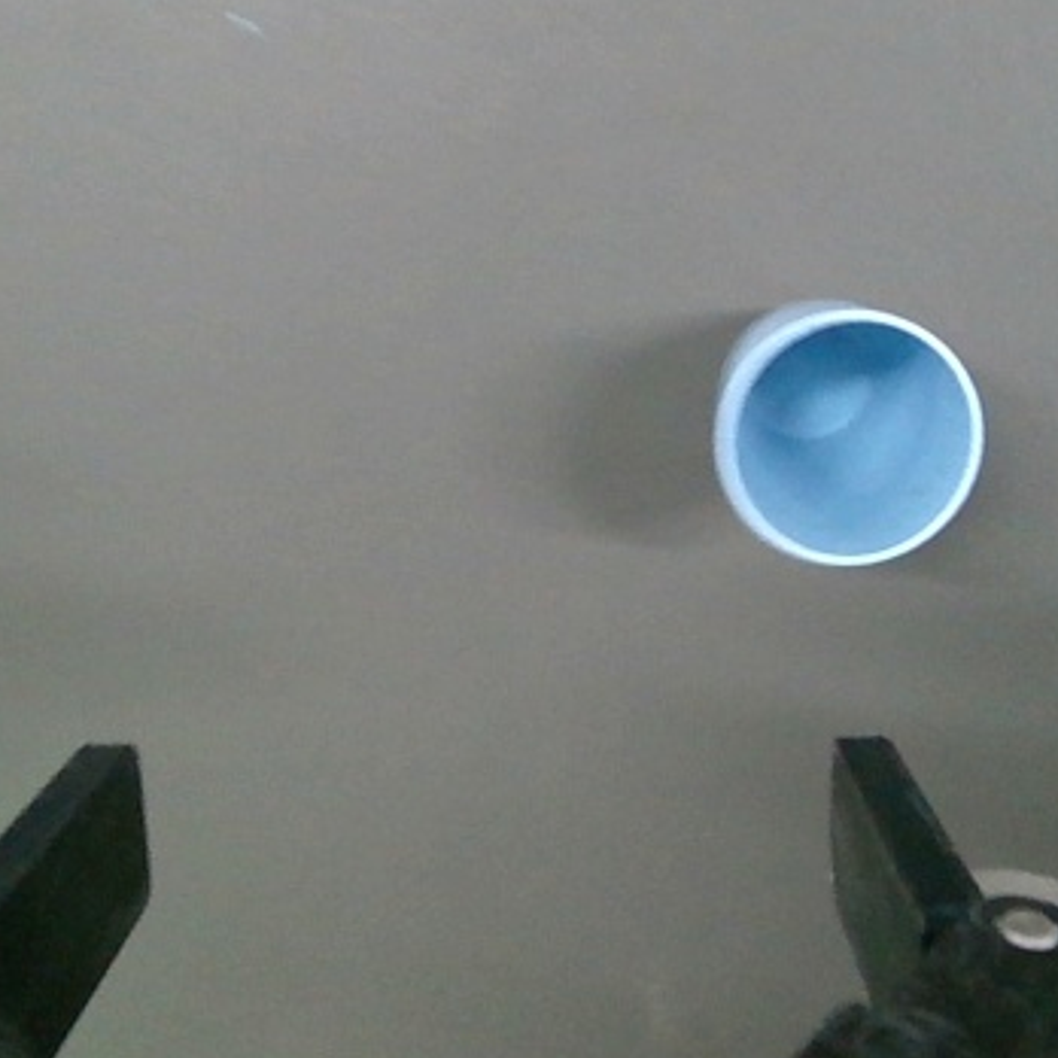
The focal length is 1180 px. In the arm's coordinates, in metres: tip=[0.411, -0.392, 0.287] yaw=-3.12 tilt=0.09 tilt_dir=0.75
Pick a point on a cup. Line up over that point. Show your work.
Cup: at (849, 436)
Spot straight below the gripper: (590, 420)
Error right in the picture: about 0.098 m
Error up in the picture: about -0.005 m
Picture right, in the arm's axes = (cos(yaw), sin(yaw)) = (cos(-3.12), sin(-3.12)) = (-1.000, -0.022)
Picture up, in the arm's axes = (-sin(yaw), cos(yaw)) = (0.022, -1.000)
Move = error right * picture right + error up * picture up = 0.098 * (-1.000, -0.022) + (-0.005) * (0.022, -1.000) = (-0.098, 0.003) m
Target = tip + move = (0.411, -0.392) + (-0.098, 0.003) = (0.313, -0.389) m
Distance to move = sqrt((-0.098)^2 + 0.003^2) = 0.098 m
Lined up before moving (within 0.02 m)? 0.098 >= 0.02, so no
